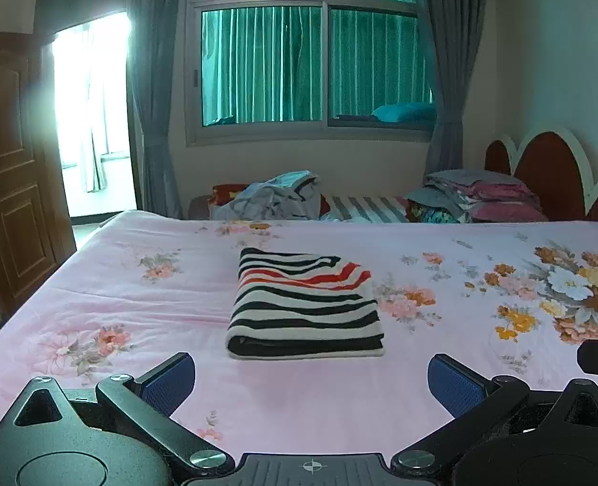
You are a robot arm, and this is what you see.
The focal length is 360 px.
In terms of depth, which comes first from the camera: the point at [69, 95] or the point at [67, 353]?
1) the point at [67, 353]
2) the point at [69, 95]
1
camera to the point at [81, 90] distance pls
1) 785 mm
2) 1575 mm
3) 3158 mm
3
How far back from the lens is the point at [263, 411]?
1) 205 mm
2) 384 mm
2
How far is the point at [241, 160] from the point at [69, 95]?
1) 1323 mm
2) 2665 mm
2
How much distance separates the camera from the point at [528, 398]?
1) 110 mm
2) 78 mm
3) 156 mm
2
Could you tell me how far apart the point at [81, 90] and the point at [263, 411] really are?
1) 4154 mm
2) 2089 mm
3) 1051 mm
1
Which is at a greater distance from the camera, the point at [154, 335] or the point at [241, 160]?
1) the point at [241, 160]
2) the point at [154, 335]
1
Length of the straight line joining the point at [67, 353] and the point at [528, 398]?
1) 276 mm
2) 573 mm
2
